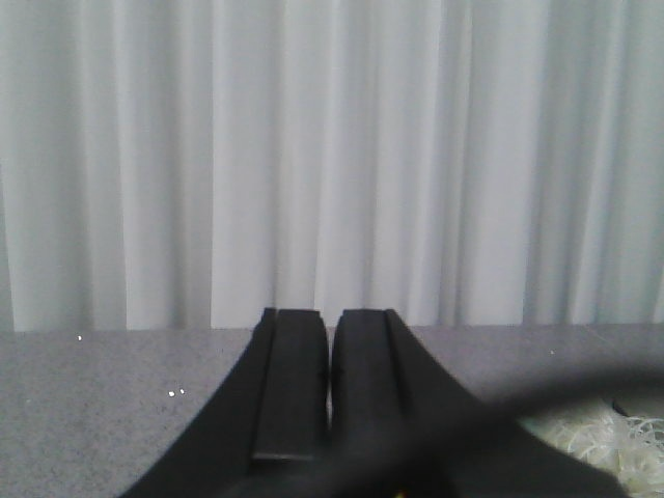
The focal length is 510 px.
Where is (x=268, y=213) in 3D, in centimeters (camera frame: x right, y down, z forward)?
(-9.6, -1.9, 75.3)

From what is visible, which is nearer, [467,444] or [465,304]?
[467,444]

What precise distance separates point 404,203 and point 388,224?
0.133ft

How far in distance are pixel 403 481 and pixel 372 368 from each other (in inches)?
0.95

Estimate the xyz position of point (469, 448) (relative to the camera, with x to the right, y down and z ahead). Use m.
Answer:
(0.018, 0.030, 0.068)

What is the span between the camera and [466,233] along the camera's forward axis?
0.801 m

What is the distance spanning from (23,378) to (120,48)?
0.436 metres

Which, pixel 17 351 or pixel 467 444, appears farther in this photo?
pixel 17 351

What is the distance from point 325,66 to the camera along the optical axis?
710 mm

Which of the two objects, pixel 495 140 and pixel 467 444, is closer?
pixel 467 444

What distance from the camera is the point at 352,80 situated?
2.343 ft

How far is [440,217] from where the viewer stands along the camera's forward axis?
0.763 meters

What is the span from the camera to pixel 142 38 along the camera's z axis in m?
0.689

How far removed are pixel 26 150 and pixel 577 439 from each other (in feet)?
2.369

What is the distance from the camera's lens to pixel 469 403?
7.9 centimetres

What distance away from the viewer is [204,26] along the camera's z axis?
0.698 m

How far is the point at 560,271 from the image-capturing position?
0.815 metres

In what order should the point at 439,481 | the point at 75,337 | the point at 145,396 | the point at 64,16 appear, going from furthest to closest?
the point at 75,337, the point at 64,16, the point at 145,396, the point at 439,481

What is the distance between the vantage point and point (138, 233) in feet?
2.402

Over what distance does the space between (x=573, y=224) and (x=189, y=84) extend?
0.612 m

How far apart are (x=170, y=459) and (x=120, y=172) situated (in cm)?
71.8

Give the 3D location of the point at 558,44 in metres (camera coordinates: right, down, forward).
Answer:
(0.322, -0.259, 0.732)

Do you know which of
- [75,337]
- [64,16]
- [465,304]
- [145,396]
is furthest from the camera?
[465,304]
